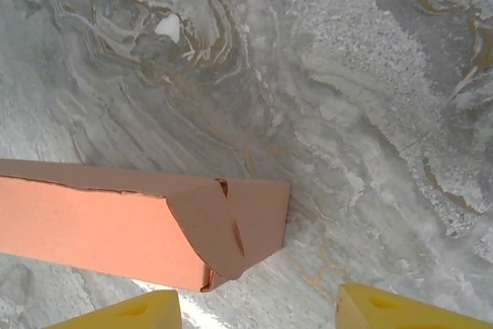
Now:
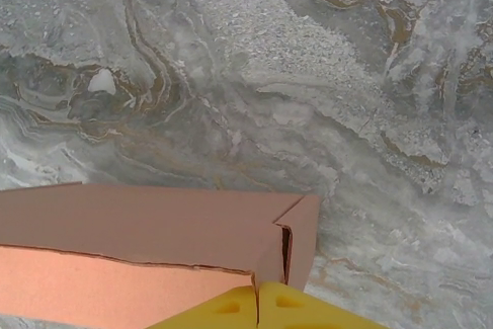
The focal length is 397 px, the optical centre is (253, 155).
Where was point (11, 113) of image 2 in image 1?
[84, 35]
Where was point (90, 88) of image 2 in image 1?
[157, 30]
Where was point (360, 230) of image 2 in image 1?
[368, 248]
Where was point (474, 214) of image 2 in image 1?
[492, 273]
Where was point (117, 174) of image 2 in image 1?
[160, 120]
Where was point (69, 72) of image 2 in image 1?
[142, 9]
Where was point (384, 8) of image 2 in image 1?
[476, 24]
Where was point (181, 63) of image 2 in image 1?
[247, 28]
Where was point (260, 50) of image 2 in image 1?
[328, 35]
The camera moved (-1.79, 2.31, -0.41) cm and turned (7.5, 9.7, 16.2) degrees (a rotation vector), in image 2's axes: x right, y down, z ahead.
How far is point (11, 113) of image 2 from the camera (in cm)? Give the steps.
Same point in image 1: (84, 35)
Lens distortion: small
Corrected for the turn = (84, 35) rotated by (-7.5, -9.7, -16.2) degrees = (-19, 145)
Disparity in y = 145 − 113 = 32 px
Pixels from centre = 145 − 155 = -10 px
Depth = (focal length × move down − pixels from centre × move ahead) / disparity = (397 × 2.31 − (-10) × (-0.41)) / 32 = (917.07 − 4.1) / 32 = 912.97 / 32 = 28.5 cm
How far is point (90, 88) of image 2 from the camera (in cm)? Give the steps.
Same point in image 1: (157, 30)
Lens distortion: small
Corrected for the turn = (157, 30) rotated by (-7.5, -9.7, -16.2) degrees = (61, 121)
Disparity in y = 121 − 88 = 33 px
Pixels from centre = 121 − 155 = -34 px
Depth = (focal length × move down − pixels from centre × move ahead) / disparity = (397 × 2.31 − (-34) × (-0.41)) / 33 = (917.07 − 13.94) / 33 = 903.13 / 33 = 27.4 cm
